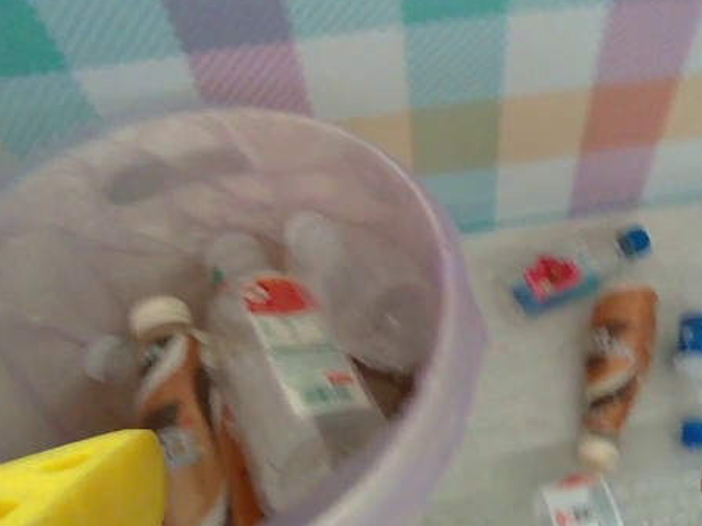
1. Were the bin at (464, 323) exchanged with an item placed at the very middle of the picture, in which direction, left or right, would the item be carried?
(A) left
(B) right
(B)
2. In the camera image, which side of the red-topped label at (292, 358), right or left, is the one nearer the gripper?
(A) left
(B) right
(B)
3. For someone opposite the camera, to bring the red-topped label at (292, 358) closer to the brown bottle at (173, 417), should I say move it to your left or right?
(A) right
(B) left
(A)
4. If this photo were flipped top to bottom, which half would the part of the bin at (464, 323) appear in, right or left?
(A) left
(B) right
(B)
